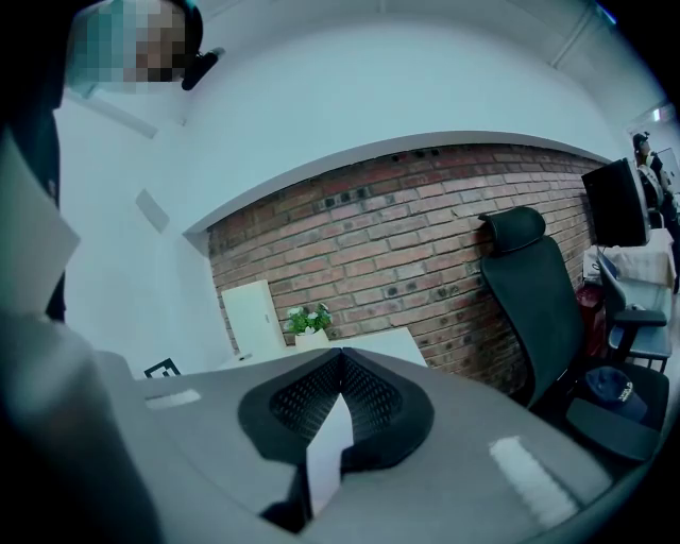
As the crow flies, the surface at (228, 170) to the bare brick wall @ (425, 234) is 0.870 m.
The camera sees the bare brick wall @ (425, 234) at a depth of 0.581 m.
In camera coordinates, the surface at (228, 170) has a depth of 0.549 m.
